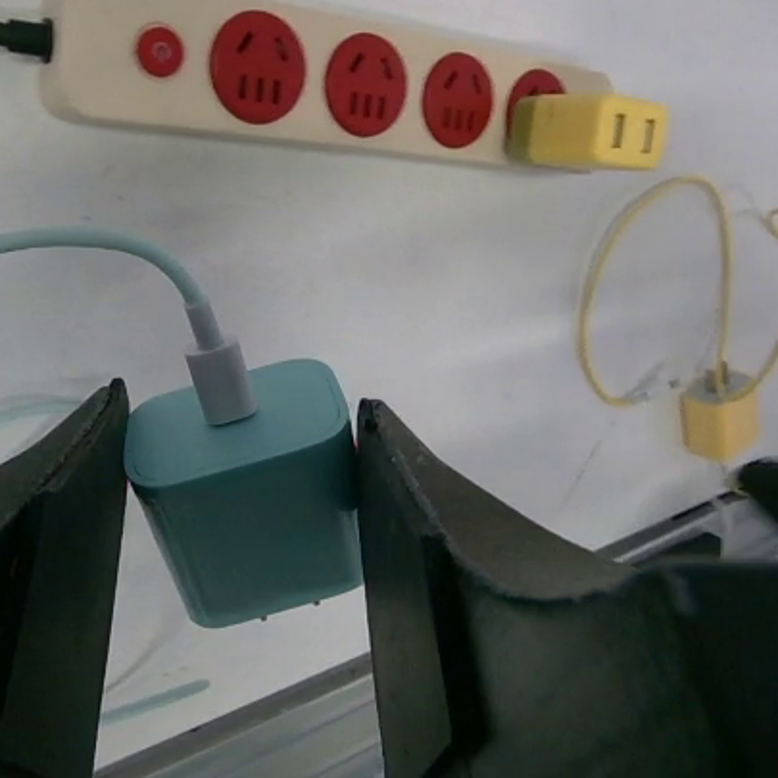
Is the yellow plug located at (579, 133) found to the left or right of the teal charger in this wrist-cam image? right
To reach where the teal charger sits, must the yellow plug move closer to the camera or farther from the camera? closer
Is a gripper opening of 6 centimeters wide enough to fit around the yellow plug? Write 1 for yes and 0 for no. 1
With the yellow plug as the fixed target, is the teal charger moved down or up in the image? up
